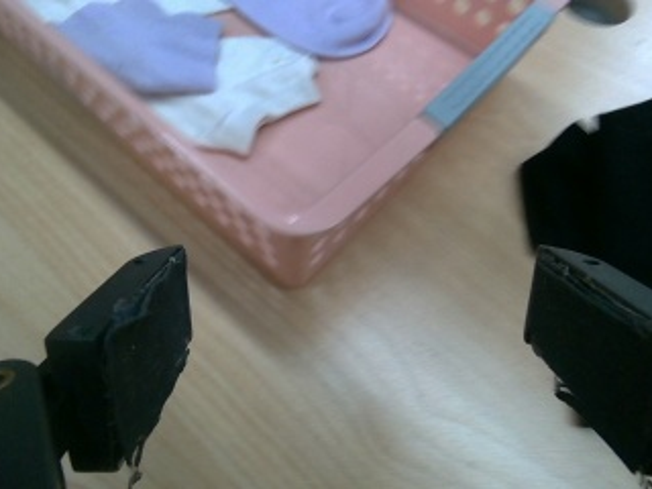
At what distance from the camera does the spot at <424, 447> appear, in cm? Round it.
19 cm
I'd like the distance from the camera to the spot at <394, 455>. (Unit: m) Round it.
0.18 m
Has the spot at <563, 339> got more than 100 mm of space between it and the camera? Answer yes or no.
no
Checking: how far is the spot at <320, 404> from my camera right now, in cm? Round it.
19 cm
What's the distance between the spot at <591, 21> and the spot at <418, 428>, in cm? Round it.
29 cm
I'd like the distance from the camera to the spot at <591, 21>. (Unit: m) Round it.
0.30 m
